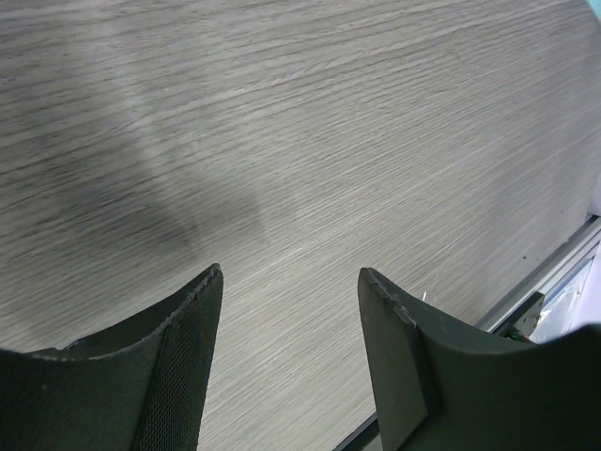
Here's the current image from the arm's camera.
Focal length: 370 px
Query: Depth check: is the spot at (45, 110) in front of the spot at (523, 370) from the camera's point of view? Yes or no?
Result: No.
Query: How far is the spot at (228, 237) from where the picture was taken? [inches]
Result: Somewhere near 6.4in.
Query: If I'm looking through this camera, how far away is the spot at (371, 349)? [inches]
Result: Around 4.9in.
